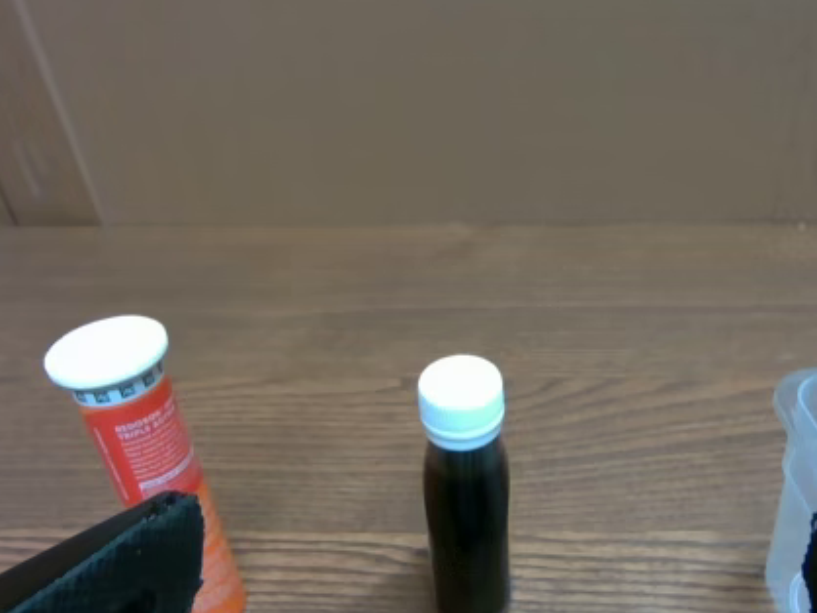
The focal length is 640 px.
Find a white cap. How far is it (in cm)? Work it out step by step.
Location: (458, 383)
Edge pixels: (419, 403), (503, 403)
Apparent size = 503 - 419 = 84 px
True size ≈ 2.8 cm
Depth = focal length × true size / apparent size = 640 × 2.8 / 84 = 21.3 cm
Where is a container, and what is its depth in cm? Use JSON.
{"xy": [102, 362], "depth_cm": 19.4}
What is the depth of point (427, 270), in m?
0.535
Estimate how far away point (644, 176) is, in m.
0.589
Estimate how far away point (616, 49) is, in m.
0.531
